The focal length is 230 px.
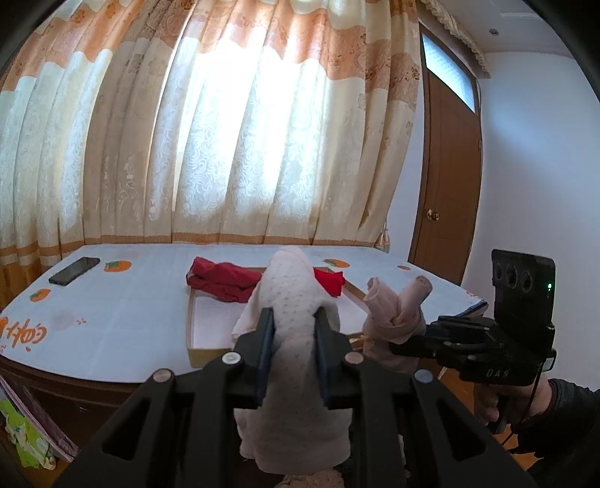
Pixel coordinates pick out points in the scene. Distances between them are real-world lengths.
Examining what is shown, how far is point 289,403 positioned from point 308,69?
0.887 metres

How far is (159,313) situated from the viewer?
0.312 m

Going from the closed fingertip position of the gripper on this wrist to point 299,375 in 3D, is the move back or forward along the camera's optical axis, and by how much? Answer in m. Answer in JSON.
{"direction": "back", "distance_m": 0.040}

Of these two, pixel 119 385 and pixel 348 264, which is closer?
pixel 119 385

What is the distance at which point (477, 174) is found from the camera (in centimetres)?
130.5

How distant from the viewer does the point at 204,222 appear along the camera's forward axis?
0.694 meters

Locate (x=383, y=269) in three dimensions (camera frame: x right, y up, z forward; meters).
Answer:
(0.281, -0.041, 0.677)

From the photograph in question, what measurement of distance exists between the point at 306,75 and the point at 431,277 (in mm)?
804

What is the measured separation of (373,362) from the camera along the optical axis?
76 mm

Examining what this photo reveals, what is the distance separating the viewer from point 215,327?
0.309 meters

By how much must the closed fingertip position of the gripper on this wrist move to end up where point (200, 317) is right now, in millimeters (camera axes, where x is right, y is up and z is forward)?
(-144, -59, 196)

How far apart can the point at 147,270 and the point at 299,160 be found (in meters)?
0.573

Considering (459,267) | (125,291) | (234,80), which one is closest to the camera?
(125,291)

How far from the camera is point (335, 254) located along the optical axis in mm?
777

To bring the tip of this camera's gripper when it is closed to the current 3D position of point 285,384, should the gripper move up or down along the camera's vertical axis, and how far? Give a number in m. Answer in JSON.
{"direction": "down", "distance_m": 0.022}

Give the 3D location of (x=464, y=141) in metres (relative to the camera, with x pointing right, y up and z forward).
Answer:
(1.230, 0.822, 1.143)

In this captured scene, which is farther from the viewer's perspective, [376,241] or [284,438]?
[376,241]

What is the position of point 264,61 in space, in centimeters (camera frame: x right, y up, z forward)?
(-9.5, 63.7, 54.4)

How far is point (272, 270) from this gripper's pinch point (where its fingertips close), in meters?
0.030

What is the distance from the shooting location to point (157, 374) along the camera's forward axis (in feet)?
0.213

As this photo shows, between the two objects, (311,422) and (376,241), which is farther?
(376,241)

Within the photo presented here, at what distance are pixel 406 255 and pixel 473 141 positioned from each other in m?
1.175

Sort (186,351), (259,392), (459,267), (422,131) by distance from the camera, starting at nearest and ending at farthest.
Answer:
(259,392)
(186,351)
(422,131)
(459,267)

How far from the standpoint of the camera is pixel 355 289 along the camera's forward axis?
44.8cm

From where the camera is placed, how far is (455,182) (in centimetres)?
118.8

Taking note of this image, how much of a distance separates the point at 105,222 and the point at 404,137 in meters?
1.205

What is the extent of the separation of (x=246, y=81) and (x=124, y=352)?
76.1cm
